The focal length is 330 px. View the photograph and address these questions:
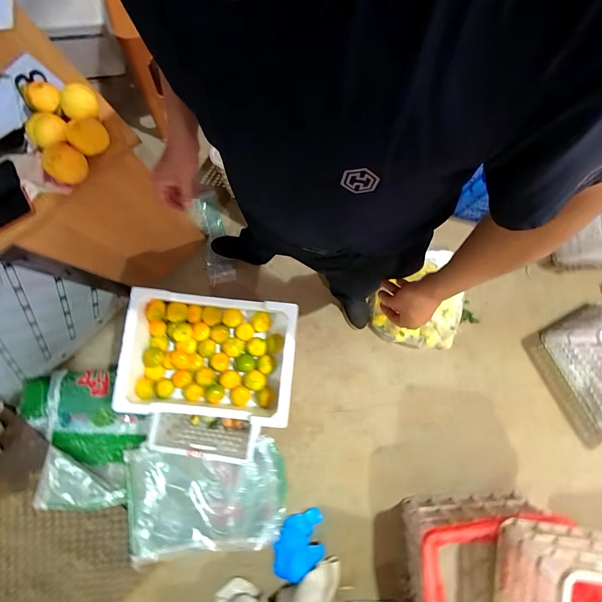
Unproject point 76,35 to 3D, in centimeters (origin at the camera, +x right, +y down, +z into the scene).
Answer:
(-84.2, -99.5, 123.4)

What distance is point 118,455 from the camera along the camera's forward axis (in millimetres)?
1245

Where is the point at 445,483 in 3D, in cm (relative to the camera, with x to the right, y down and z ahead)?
(56.0, 70.5, 127.5)

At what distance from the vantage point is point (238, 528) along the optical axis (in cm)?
122.0

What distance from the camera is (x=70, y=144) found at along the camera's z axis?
693 millimetres

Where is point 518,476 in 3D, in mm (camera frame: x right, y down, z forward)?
(848, 686, 1287)

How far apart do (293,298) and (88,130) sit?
875 mm

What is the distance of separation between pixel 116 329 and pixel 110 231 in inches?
23.77

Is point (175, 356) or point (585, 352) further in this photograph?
point (585, 352)

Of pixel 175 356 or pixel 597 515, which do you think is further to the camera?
pixel 597 515

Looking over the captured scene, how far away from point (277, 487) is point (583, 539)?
0.974 m

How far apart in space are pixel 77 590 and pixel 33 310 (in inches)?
39.96

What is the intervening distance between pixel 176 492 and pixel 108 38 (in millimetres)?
1843

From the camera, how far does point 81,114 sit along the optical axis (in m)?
0.709

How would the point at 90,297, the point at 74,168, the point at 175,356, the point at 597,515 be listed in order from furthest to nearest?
1. the point at 597,515
2. the point at 90,297
3. the point at 175,356
4. the point at 74,168

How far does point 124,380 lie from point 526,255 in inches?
38.32

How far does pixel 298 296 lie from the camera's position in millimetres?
1382

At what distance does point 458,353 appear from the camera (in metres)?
1.392

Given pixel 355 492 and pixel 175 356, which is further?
pixel 355 492

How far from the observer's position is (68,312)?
111.0 cm

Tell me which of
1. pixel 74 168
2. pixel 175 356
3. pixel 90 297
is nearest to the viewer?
pixel 74 168

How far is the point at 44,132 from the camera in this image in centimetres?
68.7

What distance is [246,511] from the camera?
1244 millimetres
